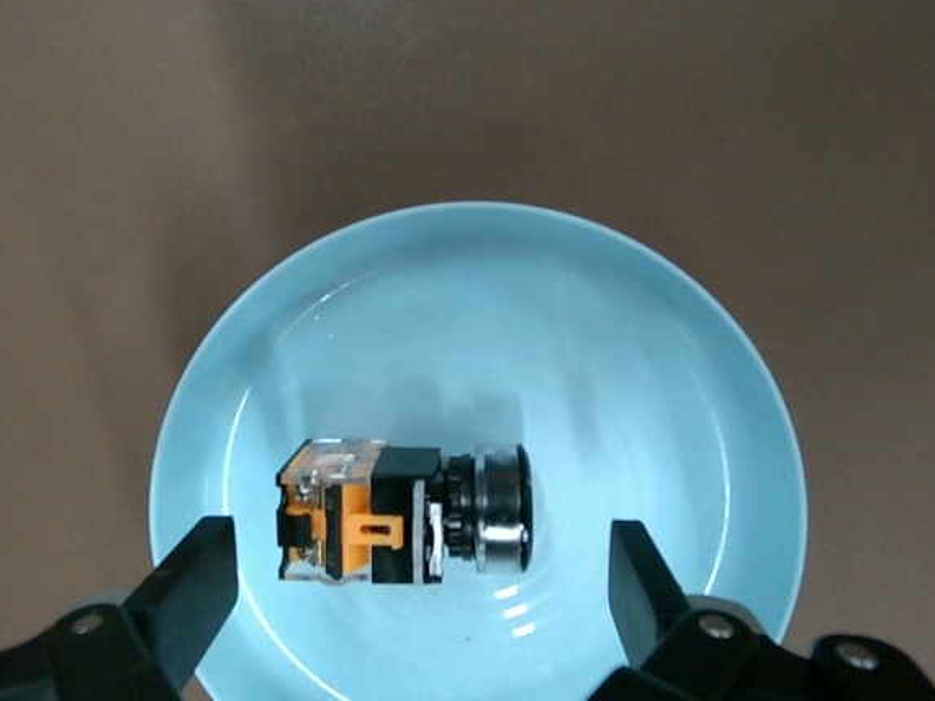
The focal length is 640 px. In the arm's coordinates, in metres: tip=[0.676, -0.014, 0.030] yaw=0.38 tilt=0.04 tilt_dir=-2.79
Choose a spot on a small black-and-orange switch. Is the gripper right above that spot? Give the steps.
Small black-and-orange switch: pixel (400, 513)
Going straight down, the gripper lands at: (422, 554)
Error right in the picture ≈ -0.005 m
Error up in the picture ≈ 0.012 m
Picture right, in the arm's axes = (cos(yaw), sin(yaw)) = (cos(0.38), sin(0.38)) = (0.929, 0.371)
Picture up, in the arm's axes = (-sin(yaw), cos(yaw)) = (-0.371, 0.929)
Move = error right × picture right + error up × picture up = -0.005 × (0.929, 0.371) + 0.012 × (-0.371, 0.929) = (-0.009, 0.009) m
Goal = tip + move = (0.676, -0.014) + (-0.009, 0.009) = (0.667, -0.005) m
Distance to move = √((-0.009)² + 0.009²) = 0.013 m
Lined up (within 0.02 m)? 0.013 < 0.02, so yes
